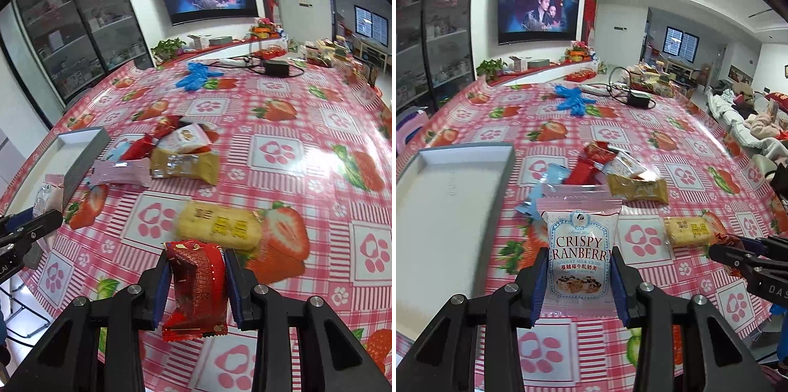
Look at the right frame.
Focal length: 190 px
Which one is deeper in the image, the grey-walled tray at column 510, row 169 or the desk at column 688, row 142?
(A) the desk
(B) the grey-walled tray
(A)
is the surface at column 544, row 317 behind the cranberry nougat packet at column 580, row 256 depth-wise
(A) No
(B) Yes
(B)
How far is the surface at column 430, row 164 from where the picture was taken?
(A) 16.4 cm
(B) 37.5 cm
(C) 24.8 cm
(C)
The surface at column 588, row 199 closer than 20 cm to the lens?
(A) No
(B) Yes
(B)
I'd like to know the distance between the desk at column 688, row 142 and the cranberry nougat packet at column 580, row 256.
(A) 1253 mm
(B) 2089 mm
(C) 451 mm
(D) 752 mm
(C)
